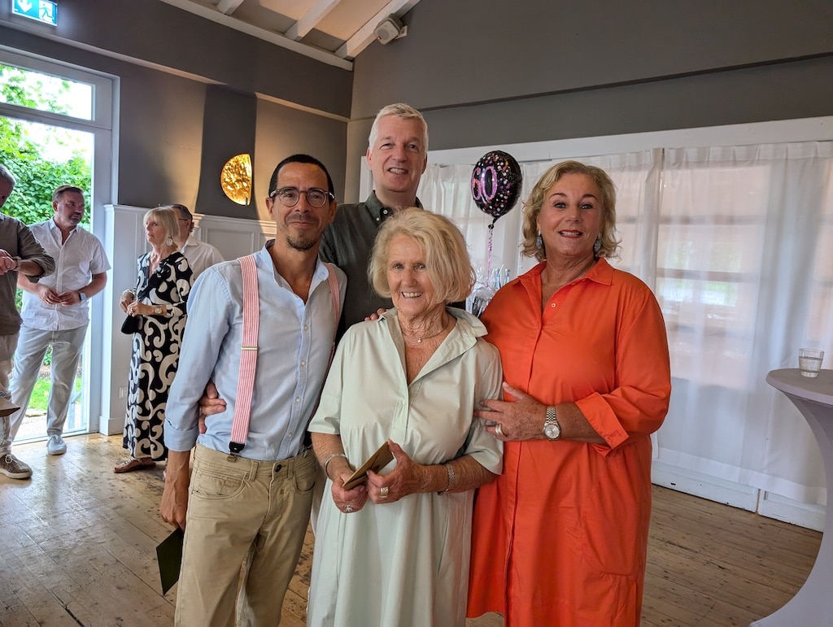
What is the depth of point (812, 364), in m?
2.174
